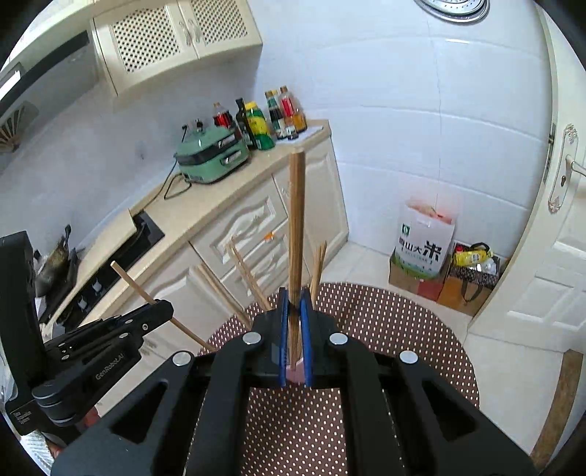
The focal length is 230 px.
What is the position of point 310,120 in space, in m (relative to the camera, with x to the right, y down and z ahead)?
(0.086, -0.592, 1.011)

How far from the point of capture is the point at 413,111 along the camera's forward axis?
0.652 m

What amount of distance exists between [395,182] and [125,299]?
114.3cm

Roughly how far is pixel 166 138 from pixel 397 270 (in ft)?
4.434

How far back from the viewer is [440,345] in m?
0.293

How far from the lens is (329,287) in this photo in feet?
1.515

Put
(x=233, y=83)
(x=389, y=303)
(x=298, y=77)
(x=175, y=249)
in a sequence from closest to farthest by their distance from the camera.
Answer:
(x=389, y=303), (x=175, y=249), (x=298, y=77), (x=233, y=83)

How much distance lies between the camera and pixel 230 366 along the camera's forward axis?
0.063 meters

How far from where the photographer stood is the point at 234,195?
737mm

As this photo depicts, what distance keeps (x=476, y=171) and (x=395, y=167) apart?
0.369 meters

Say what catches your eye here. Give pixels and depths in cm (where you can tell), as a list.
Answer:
- pink cup [295,374]: 28.6 cm
- darker chopstick [296,227]

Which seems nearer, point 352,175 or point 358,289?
point 358,289

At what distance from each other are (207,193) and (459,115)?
3.173ft

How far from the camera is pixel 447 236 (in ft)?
2.392

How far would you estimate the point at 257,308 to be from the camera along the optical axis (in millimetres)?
474

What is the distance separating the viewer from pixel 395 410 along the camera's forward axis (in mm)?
53

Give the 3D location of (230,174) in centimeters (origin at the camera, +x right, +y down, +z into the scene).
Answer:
(-25.0, -26.3, 86.2)

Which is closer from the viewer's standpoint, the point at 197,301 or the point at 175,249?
the point at 175,249
